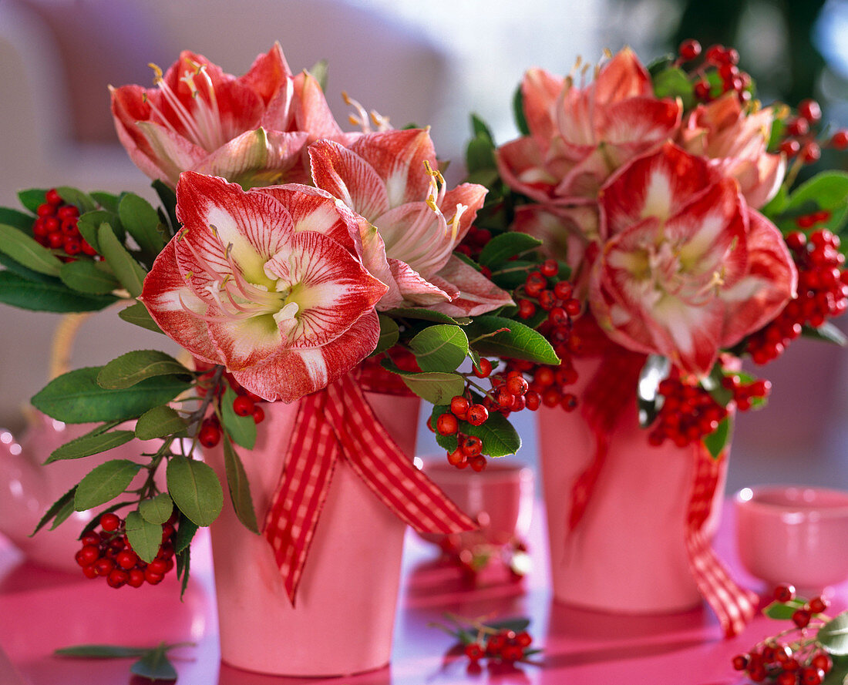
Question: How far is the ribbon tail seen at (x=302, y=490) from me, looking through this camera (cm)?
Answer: 79.2 cm.

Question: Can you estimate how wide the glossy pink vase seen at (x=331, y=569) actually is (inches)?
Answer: 4.2 in.

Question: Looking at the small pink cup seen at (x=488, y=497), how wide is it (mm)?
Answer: 90 mm.

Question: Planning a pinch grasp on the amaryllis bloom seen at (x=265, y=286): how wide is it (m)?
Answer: 0.118 m.

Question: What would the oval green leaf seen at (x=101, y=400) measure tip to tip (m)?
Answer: 0.086 m.

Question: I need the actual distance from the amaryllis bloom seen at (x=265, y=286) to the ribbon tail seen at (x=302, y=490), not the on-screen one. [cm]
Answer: 13.0 cm.

